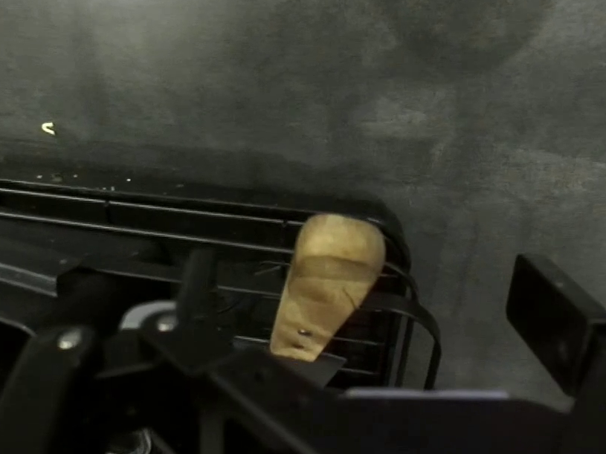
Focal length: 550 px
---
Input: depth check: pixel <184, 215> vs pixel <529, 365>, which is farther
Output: pixel <529, 365>
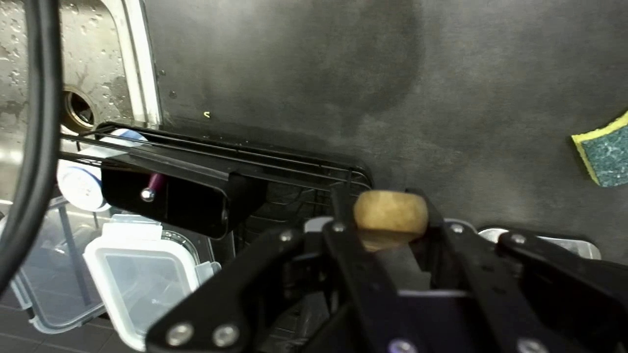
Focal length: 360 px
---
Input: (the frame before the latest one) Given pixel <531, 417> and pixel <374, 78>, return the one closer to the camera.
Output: pixel <531, 417>
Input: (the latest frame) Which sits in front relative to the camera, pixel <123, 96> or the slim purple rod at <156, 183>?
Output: slim purple rod at <156, 183>
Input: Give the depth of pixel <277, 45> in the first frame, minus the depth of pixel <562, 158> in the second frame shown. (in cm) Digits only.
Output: -13.2
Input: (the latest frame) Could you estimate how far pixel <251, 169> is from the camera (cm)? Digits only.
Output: 39.9
